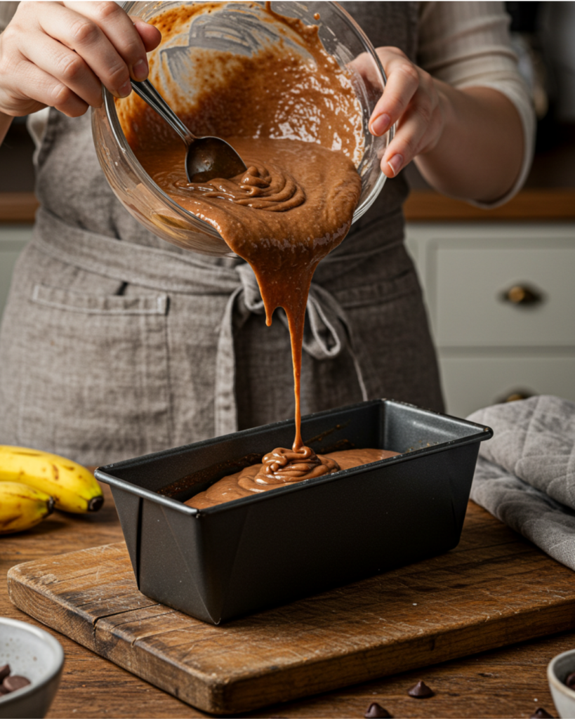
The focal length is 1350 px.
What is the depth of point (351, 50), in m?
1.000
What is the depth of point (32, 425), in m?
1.243
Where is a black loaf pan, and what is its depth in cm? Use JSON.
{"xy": [297, 512], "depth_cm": 84.6}
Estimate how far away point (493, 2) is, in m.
1.262
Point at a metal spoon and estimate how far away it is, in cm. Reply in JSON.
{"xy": [198, 147], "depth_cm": 96.9}
